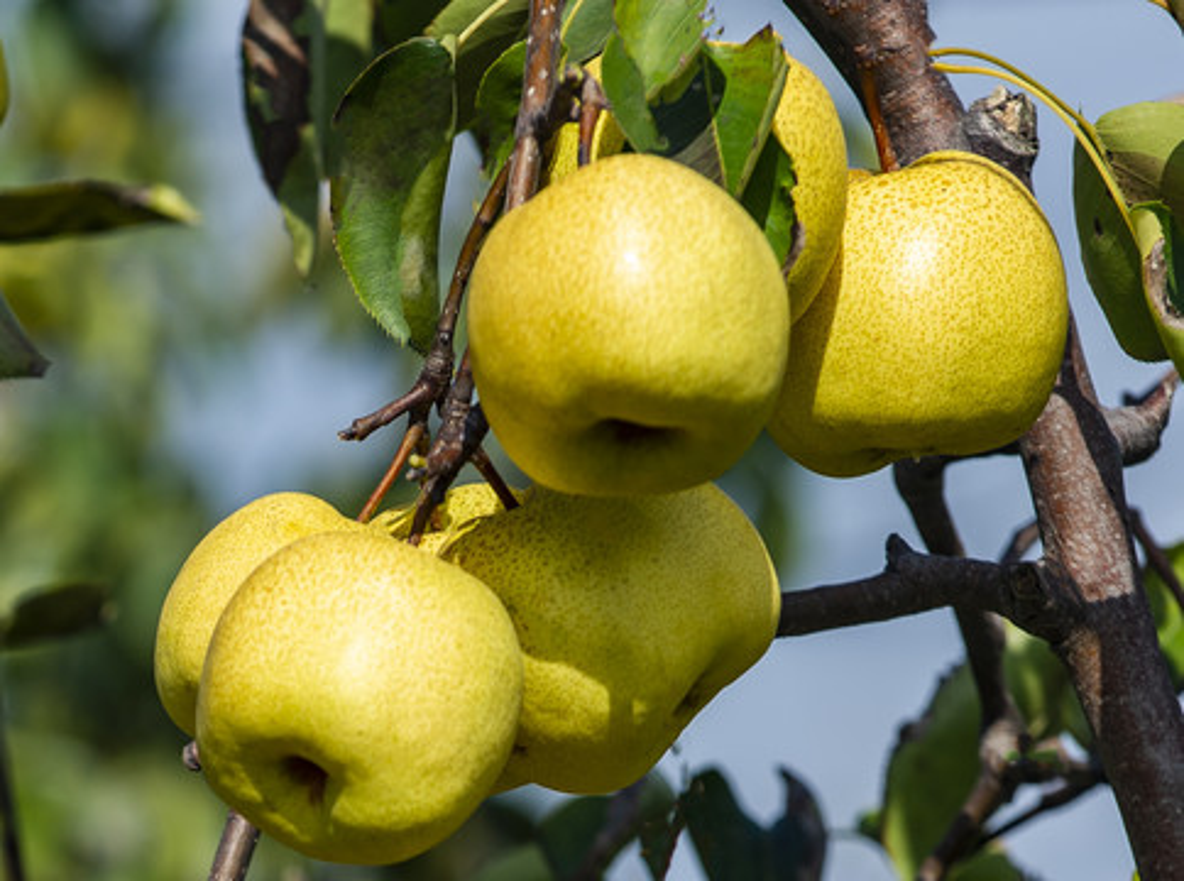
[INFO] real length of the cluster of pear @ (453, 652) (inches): 5
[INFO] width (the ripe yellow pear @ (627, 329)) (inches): 3
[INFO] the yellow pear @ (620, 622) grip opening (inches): 3
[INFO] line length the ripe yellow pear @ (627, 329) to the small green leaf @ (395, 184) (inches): 5
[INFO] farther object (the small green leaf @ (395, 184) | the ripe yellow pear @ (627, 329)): small green leaf
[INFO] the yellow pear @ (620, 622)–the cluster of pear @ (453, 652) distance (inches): 2
